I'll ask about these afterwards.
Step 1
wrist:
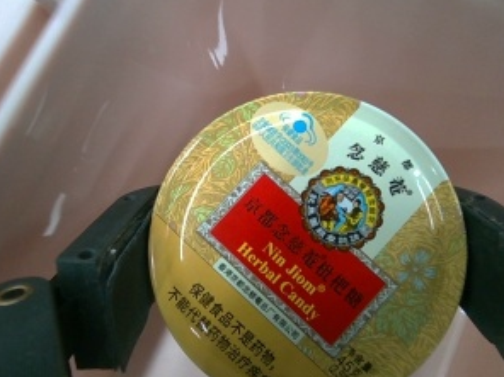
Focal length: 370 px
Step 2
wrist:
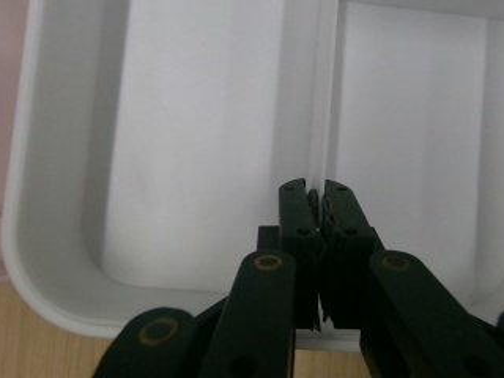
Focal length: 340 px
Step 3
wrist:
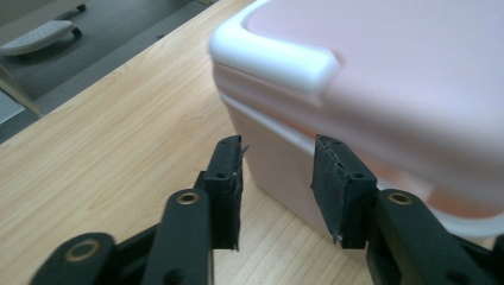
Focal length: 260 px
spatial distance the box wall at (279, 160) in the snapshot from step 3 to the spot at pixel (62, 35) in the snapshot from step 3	188.4 centimetres
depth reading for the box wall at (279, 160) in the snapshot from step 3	18.1 centimetres
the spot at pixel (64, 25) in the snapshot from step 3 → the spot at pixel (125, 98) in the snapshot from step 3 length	161.9 centimetres
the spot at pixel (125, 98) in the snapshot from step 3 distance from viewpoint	35.3 centimetres
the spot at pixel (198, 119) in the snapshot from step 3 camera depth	31.4 centimetres
